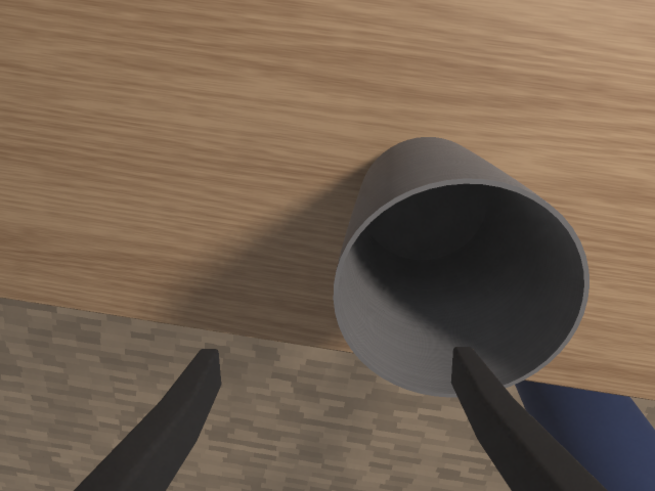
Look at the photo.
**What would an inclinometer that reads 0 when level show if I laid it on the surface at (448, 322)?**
87 deg.

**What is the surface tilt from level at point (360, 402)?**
0 deg.

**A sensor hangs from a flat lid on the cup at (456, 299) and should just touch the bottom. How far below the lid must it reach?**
3.4 in.

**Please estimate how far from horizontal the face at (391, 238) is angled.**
0 deg.

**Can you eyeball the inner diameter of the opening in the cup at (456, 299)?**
2.6 in.

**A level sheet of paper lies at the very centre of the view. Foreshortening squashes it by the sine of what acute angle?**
66 deg.

